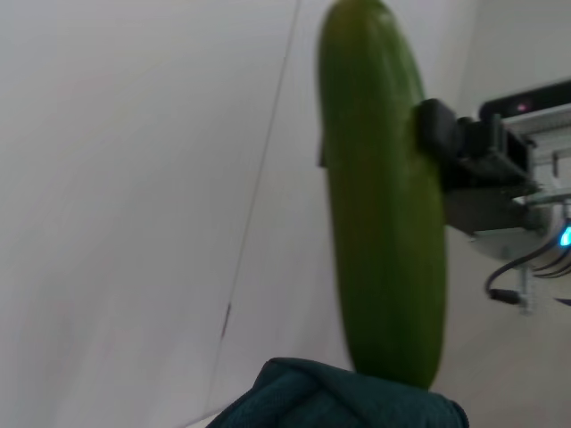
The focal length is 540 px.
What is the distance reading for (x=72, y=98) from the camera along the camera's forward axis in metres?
0.401

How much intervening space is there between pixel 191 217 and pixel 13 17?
26.4cm

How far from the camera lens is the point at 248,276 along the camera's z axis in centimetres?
70.9

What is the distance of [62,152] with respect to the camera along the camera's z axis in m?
0.403

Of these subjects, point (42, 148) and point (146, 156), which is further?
point (146, 156)

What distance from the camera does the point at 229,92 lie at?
0.579 meters

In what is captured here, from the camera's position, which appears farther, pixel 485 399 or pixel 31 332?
pixel 485 399

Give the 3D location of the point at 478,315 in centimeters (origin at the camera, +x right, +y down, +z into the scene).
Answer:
(58.9, 29.2, 162.1)

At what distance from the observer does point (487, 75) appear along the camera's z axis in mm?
1677

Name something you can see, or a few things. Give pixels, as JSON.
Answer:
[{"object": "cucumber", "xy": [384, 204]}]

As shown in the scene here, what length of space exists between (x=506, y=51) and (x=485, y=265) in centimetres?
65.1

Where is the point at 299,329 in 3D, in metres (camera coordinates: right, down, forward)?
(0.033, 0.190, 0.915)

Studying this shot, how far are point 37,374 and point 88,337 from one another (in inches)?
2.05

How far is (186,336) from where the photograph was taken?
61.0cm

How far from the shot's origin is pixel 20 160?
37.4cm

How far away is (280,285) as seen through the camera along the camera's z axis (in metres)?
0.805

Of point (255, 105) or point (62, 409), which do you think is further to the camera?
point (255, 105)

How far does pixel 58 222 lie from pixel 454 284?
56.79 inches
